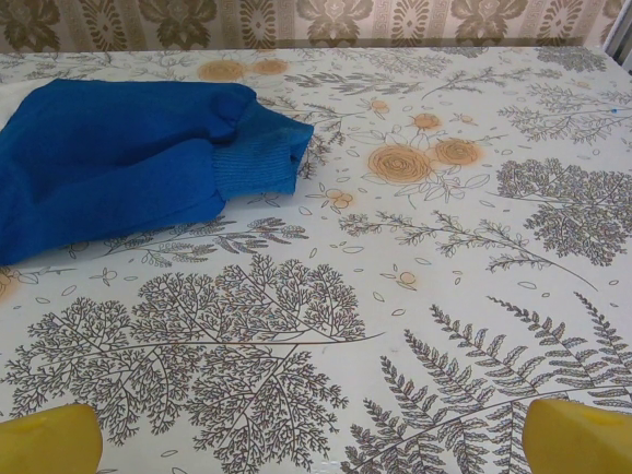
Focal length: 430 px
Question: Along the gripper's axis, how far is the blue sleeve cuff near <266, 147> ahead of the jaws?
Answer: 6.2 in.

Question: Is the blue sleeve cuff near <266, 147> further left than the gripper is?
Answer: Yes.

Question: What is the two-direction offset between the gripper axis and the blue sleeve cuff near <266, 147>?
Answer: 0.8 in left / 1.2 in up.

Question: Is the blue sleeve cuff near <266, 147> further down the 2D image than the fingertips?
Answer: No.

